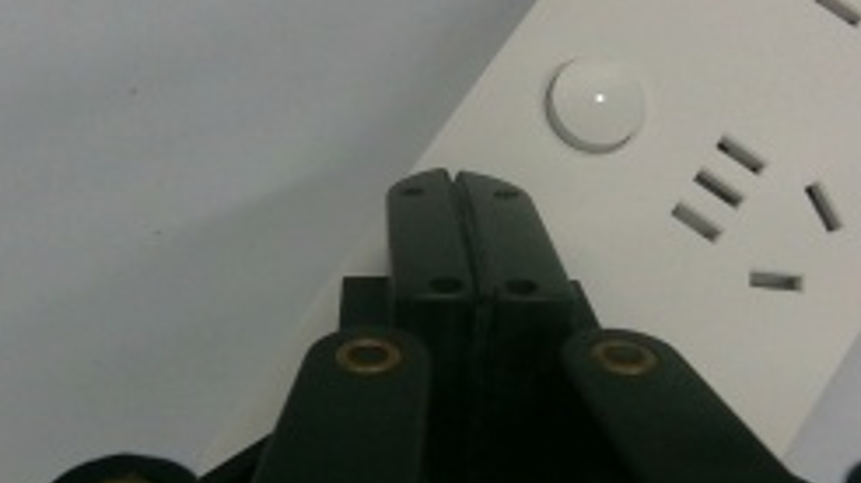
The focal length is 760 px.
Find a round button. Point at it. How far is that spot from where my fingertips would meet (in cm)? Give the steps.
Where the fingertips would meet: at (432, 243), depth ≈ 10.8 cm
Round button: at (596, 99), depth ≈ 11.5 cm
Ahead = object depth − fingertip depth = 11.5 − 10.8 = 0.7 cm
Right of the fingertips ≈ 2.5 cm
Down from the fingertips ≈ -2.2 cm
Total distance = √(ahead² + right² + down²) = √(0.7² + 2.5² + (-2.2)²) = 3.4 cm
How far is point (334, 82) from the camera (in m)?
0.147
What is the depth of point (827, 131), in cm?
11.6
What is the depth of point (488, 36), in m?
0.149
